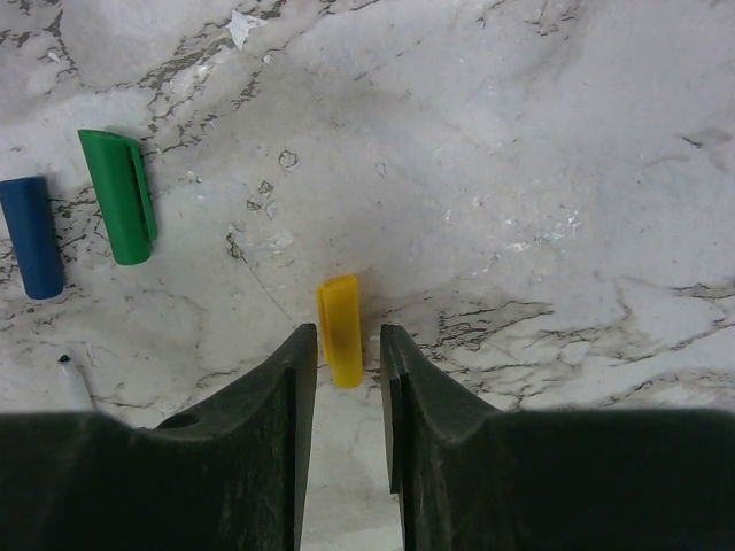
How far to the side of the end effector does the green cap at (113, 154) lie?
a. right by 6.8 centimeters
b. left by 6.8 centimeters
b

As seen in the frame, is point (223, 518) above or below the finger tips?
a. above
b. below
b

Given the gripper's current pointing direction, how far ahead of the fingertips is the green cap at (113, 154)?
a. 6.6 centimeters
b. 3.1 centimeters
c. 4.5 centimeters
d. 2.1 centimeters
b

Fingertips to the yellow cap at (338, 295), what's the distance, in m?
0.013 meters.

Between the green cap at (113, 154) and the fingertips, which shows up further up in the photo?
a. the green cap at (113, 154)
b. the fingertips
a

